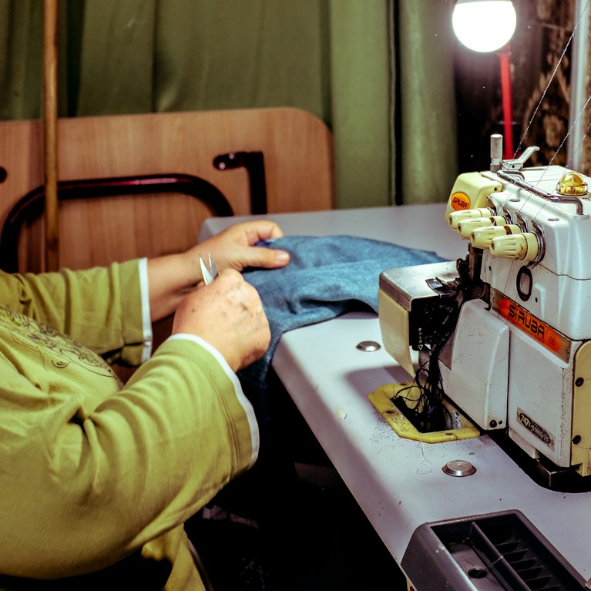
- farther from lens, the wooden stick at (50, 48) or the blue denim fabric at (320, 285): the wooden stick
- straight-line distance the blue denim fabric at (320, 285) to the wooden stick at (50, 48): 89.6 centimetres
